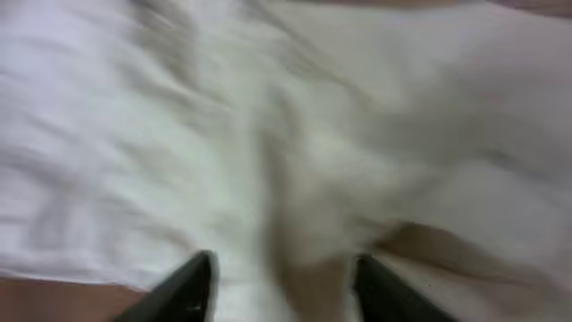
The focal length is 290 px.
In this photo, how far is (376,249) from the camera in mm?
187

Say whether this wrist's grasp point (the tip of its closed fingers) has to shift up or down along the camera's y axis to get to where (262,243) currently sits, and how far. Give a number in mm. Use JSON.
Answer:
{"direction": "down", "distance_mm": 29}

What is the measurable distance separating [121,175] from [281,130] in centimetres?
17.1

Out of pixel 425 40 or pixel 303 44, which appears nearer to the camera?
pixel 425 40

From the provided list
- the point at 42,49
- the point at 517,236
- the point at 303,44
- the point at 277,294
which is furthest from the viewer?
the point at 42,49

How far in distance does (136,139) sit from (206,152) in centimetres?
7.9

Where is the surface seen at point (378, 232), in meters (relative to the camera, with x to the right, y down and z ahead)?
(0.061, 0.046, 0.186)

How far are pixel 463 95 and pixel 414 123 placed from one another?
0.097 feet

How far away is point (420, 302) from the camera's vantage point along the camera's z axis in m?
0.060

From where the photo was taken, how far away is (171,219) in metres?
0.254

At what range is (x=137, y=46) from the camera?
252mm

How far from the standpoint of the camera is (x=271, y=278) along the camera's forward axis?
0.721 feet

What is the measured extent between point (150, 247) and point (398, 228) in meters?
0.216

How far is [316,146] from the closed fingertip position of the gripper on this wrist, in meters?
0.114

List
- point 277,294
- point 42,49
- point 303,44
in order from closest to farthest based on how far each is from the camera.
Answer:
point 303,44
point 277,294
point 42,49

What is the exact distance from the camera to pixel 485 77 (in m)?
0.157

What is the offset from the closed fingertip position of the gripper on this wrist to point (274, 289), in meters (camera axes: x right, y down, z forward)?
(-0.006, 0.063, 0.125)

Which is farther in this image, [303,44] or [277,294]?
[277,294]

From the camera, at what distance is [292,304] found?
8.44 inches

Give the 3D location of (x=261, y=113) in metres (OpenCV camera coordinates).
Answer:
(-0.016, -0.034, 0.211)

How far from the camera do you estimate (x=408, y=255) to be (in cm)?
18.0

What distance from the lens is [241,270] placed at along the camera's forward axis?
0.230 meters

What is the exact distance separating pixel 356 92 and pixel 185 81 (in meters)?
0.137

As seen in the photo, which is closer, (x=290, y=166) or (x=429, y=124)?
(x=429, y=124)

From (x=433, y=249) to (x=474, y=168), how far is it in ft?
0.174

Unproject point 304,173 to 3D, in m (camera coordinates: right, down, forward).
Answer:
(0.015, 0.010, 0.202)

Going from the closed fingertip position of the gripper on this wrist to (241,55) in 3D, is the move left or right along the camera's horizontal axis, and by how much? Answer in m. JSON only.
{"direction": "left", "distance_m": 0.030}
